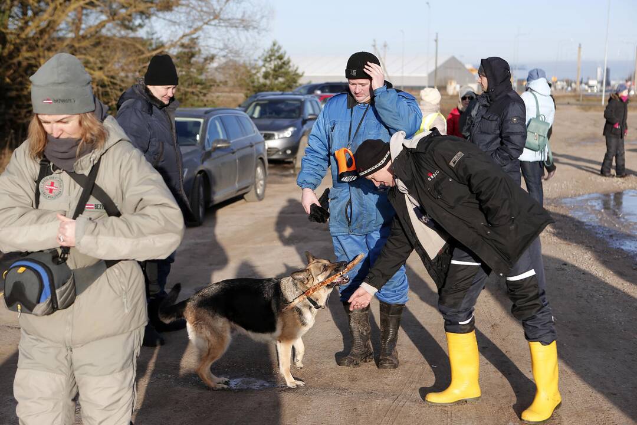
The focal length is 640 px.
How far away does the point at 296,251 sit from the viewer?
28.0 ft

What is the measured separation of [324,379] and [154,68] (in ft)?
9.10

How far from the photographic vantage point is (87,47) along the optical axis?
18.3m

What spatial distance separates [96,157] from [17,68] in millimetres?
16774

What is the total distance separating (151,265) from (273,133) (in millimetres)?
11894

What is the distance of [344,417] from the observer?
4.11 meters

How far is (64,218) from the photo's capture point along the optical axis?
248 centimetres

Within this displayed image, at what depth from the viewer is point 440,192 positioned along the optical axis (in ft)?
12.4

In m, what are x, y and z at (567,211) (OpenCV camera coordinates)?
(4.30, -0.03, 11.06)

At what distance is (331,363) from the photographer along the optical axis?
5.13 metres

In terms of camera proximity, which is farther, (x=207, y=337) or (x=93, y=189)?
(x=207, y=337)

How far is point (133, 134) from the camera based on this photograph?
5031mm

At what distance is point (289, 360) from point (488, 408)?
145cm

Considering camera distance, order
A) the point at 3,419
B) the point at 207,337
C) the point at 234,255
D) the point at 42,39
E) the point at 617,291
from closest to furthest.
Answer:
the point at 3,419 < the point at 207,337 < the point at 617,291 < the point at 234,255 < the point at 42,39

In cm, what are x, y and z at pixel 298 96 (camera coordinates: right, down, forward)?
(-58, -330, 1823)

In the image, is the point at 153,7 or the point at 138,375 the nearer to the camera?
the point at 138,375

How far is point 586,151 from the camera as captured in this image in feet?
68.6

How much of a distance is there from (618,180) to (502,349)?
1111cm

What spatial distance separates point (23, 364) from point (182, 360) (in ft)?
8.31

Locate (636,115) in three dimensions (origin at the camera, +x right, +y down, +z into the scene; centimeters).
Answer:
(1890, -573, 3800)

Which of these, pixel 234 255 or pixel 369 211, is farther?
pixel 234 255

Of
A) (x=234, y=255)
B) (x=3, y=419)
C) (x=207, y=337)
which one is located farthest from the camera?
(x=234, y=255)

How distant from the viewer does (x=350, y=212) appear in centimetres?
484
